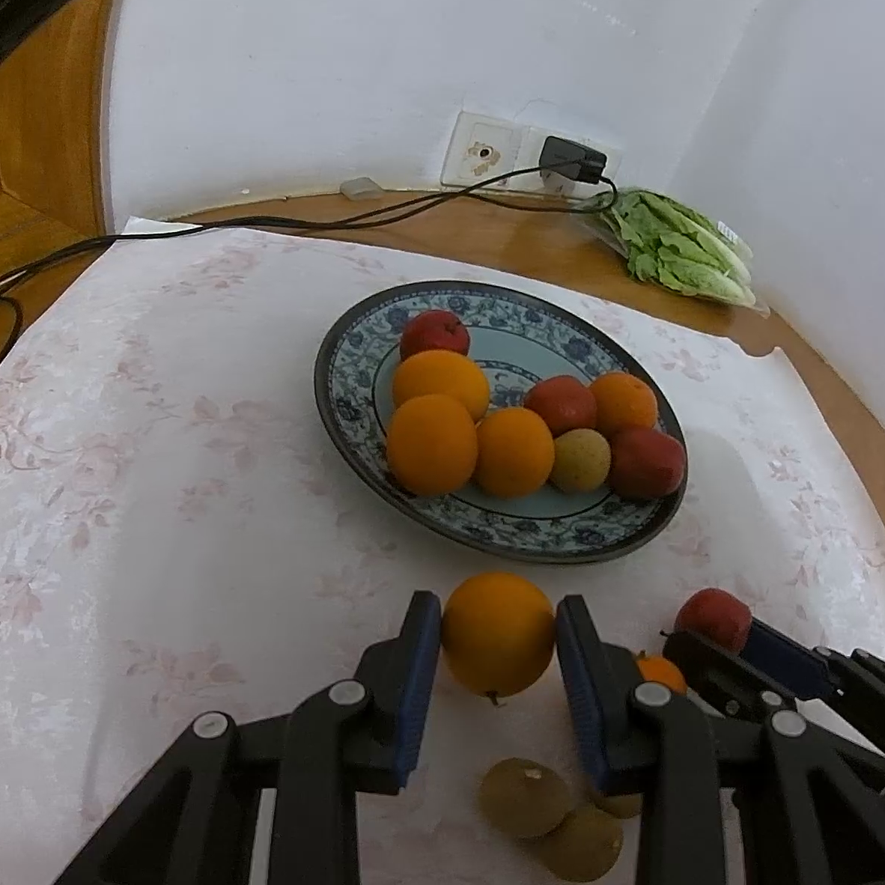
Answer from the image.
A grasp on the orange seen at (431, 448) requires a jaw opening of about 30mm.
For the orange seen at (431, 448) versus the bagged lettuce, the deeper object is the bagged lettuce.
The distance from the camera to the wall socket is 390mm.
